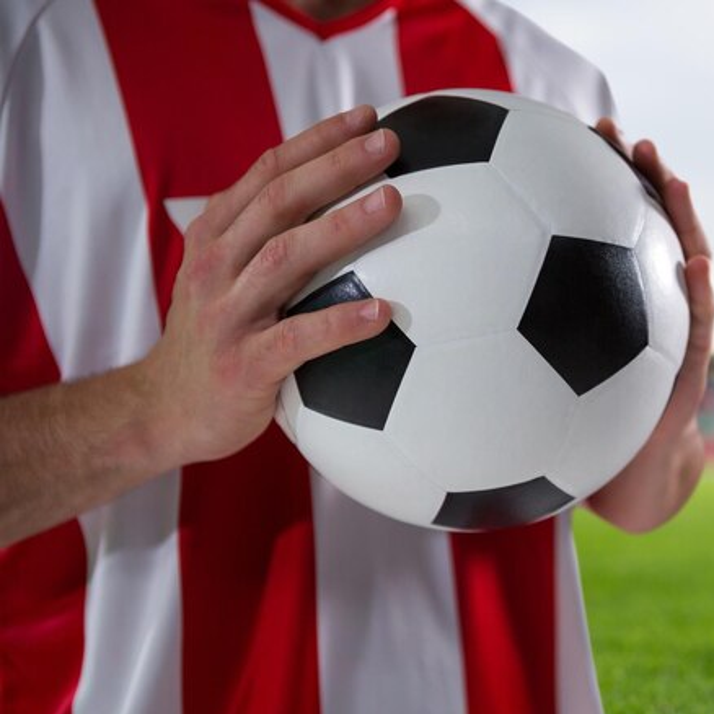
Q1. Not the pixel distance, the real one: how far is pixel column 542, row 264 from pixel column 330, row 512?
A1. 23.2 cm

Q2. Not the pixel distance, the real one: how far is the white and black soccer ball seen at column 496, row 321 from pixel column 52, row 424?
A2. 23.9 cm

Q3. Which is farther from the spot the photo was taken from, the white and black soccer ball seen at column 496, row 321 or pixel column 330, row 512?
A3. Pixel column 330, row 512

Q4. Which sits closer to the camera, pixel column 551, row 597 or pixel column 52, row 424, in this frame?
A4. Pixel column 52, row 424

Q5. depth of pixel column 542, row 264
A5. 75.8 cm

